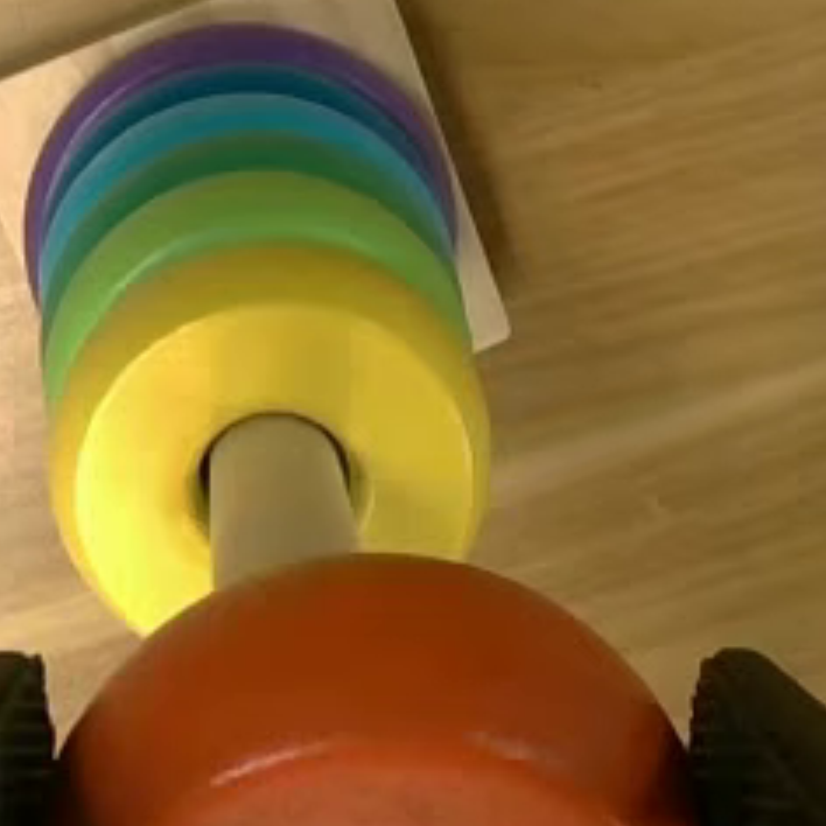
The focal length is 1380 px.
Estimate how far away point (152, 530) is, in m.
0.147
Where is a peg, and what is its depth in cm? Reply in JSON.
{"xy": [278, 505], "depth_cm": 12.8}
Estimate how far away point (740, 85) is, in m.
0.286
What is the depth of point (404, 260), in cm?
16.2
